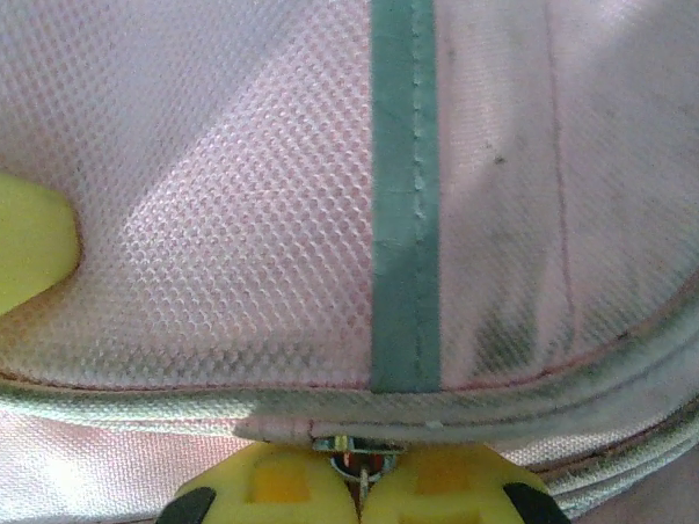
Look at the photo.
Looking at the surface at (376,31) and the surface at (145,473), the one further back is the surface at (145,473).
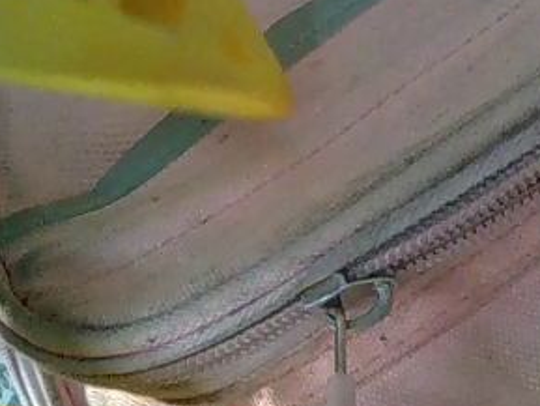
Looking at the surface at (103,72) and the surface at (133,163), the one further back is the surface at (133,163).
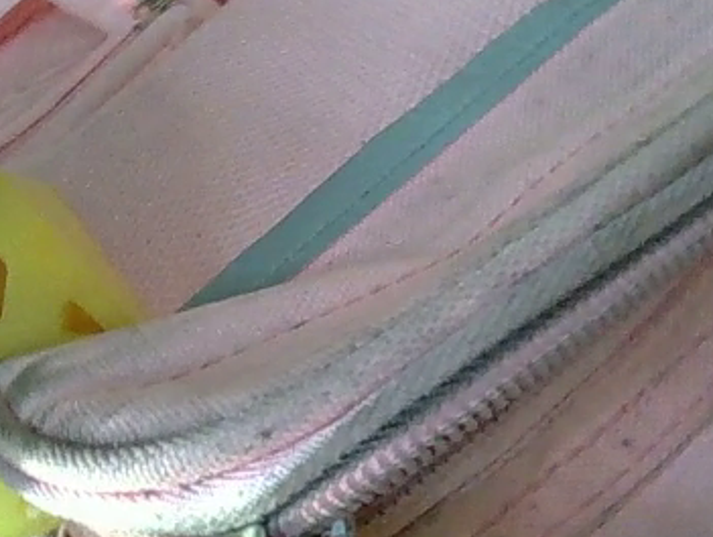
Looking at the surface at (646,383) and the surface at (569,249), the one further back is the surface at (646,383).
